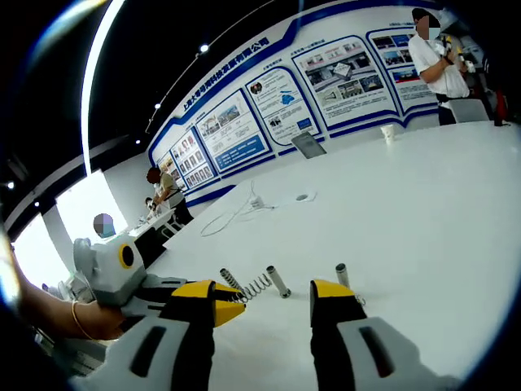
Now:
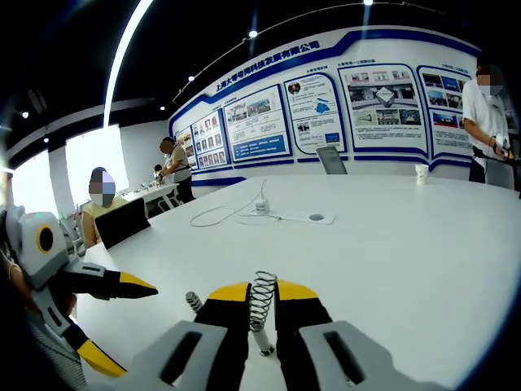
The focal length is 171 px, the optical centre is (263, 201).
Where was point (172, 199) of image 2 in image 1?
[173, 224]
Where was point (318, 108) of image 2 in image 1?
[284, 100]
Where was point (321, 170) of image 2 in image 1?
[302, 157]
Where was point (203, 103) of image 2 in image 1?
[175, 126]
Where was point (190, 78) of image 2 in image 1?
[157, 106]
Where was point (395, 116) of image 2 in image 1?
[357, 87]
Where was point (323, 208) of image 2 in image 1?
[309, 188]
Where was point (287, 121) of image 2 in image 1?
[259, 121]
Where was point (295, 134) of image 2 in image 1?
[270, 131]
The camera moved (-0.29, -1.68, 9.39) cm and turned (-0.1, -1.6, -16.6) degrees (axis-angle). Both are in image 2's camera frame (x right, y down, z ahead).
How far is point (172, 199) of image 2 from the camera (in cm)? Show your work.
Match in image 1: (173, 224)
Lens distortion: too large to triangulate
Depth ≈ 217.9 cm
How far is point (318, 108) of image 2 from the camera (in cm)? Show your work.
Match in image 1: (284, 100)
Lens distortion: too large to triangulate
Depth ≈ 183.1 cm
